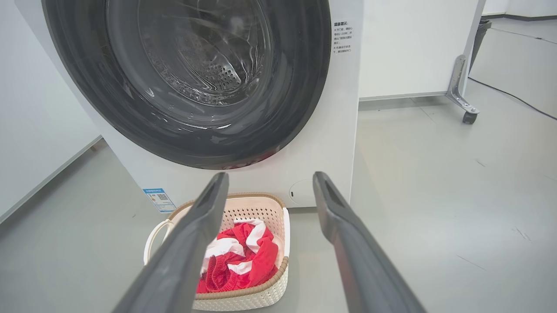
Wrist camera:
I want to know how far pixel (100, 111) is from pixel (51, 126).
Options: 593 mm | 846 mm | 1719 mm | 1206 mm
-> 846 mm
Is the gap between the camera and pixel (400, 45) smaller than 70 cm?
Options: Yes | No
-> No
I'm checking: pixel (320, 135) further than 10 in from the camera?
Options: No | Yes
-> Yes
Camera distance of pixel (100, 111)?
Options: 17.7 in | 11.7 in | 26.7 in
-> 17.7 in
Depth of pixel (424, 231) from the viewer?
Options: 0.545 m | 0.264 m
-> 0.545 m
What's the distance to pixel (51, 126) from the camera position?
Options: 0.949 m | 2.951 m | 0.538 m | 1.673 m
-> 0.949 m
